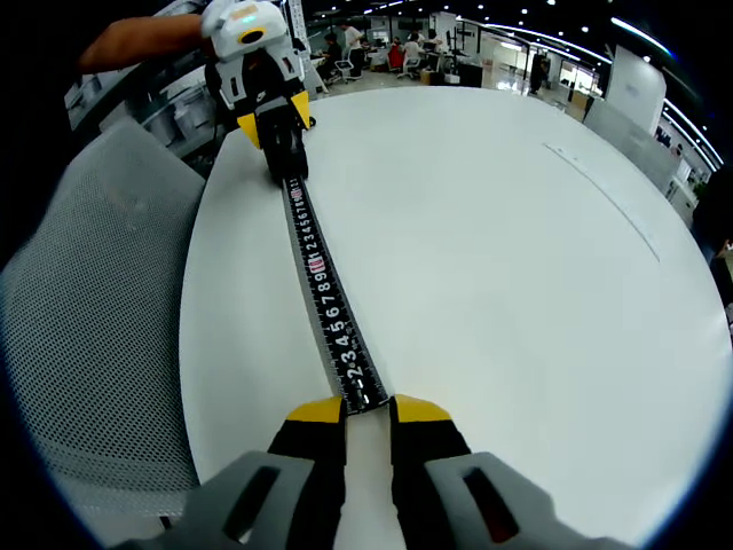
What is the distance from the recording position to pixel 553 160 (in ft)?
0.900

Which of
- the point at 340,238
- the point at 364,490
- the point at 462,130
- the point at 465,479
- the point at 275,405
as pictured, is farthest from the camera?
the point at 462,130

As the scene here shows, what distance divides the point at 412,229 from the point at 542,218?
14.5 cm

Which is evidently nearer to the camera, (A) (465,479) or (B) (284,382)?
(A) (465,479)

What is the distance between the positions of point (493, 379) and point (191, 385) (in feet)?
0.694

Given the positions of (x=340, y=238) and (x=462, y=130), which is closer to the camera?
(x=340, y=238)

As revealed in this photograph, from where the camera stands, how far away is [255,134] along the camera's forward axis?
0.214 meters

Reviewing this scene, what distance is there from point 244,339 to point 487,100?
0.751 meters

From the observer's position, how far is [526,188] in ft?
0.747

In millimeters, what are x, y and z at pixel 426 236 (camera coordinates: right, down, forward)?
(45, -39, 192)

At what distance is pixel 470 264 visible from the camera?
175 millimetres

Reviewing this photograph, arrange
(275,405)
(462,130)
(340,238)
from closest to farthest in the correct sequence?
(275,405)
(340,238)
(462,130)

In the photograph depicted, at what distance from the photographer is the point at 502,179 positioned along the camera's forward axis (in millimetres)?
237

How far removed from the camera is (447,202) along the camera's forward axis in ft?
0.705

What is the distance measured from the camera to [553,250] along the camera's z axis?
17.7 centimetres

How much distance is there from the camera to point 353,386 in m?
0.115

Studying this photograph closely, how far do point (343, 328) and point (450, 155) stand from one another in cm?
26.0

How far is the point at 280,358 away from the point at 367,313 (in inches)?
2.58

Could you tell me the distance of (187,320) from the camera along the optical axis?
6.51 inches

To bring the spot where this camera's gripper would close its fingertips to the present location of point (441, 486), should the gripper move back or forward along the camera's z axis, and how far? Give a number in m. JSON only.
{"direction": "back", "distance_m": 0.080}

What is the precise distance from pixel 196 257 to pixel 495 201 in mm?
316

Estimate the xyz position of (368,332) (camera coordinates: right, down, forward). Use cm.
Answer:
(-0.2, 3.1, 15.2)

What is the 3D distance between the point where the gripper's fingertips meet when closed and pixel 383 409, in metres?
0.009

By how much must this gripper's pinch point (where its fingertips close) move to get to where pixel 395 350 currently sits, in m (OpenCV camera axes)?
(0.011, -0.021, 0.019)

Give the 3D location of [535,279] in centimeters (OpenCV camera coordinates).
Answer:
(13.2, -0.4, 16.3)

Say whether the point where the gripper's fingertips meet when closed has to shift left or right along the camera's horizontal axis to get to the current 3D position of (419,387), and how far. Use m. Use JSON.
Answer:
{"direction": "right", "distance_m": 0.024}

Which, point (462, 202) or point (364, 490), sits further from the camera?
point (462, 202)
